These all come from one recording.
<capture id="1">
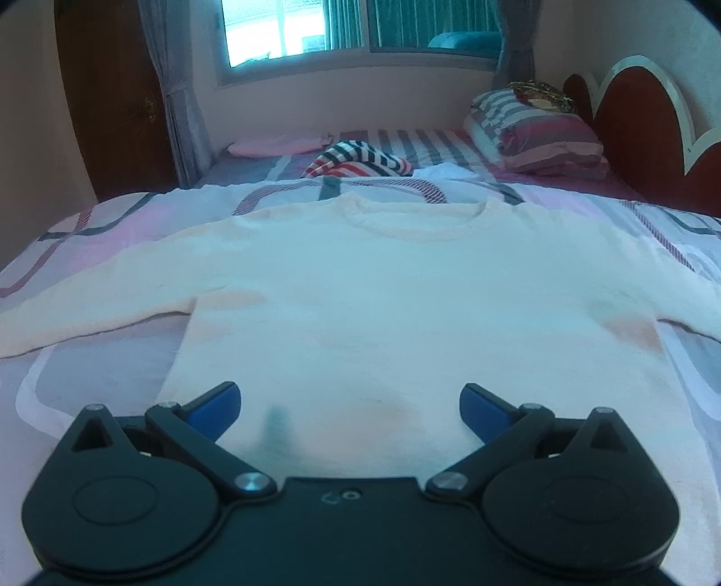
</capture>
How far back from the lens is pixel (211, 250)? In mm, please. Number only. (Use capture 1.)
319

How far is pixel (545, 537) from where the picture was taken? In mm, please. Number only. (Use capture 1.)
41

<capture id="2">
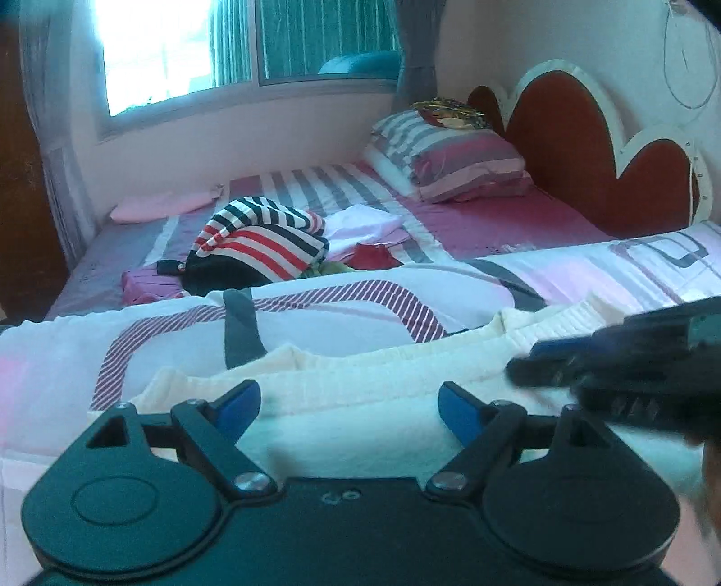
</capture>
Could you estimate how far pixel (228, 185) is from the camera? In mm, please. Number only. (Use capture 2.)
1464

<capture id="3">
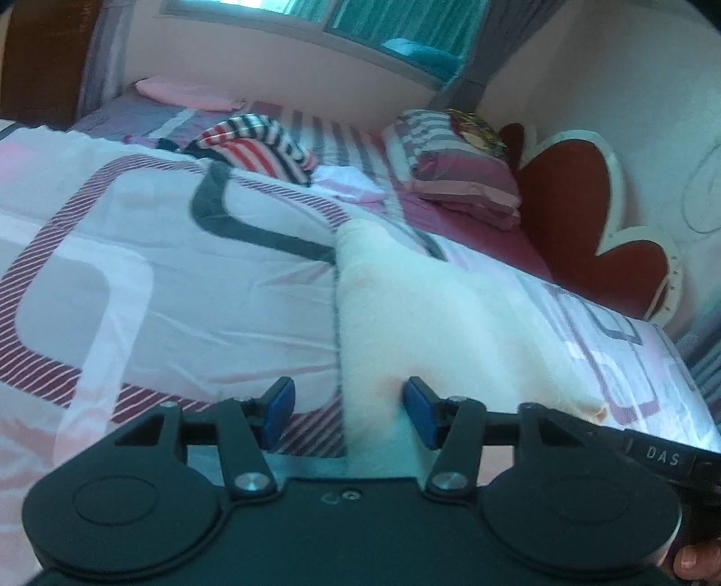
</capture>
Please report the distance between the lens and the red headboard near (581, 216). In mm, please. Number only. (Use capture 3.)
1111

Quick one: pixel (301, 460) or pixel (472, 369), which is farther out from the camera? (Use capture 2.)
pixel (472, 369)

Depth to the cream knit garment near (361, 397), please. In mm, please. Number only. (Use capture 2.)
189

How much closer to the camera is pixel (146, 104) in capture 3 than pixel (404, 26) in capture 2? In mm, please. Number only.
231

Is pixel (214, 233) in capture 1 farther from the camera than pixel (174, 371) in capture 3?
Yes

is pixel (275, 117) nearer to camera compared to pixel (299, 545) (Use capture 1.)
No

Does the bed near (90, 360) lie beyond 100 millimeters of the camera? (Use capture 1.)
Yes

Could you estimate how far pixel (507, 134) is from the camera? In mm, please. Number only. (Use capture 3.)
1574

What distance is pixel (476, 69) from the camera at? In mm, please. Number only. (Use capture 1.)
1426

